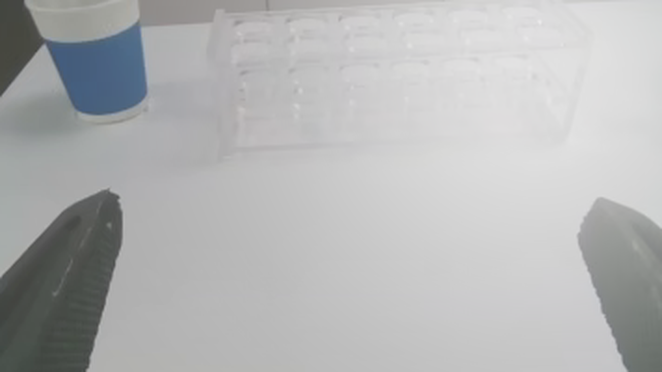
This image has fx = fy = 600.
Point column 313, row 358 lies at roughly 27.6 centimeters from the camera.
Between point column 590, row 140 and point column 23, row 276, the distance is 39.9 centimeters.
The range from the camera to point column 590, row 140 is 41.8 centimeters.
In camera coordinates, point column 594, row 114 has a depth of 44.5 centimeters.
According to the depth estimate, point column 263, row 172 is 39.9 centimeters from the camera.
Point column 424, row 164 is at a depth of 40.0 centimeters.
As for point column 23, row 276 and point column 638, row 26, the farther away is point column 638, row 26.
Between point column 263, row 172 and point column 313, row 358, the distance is 15.6 centimeters.
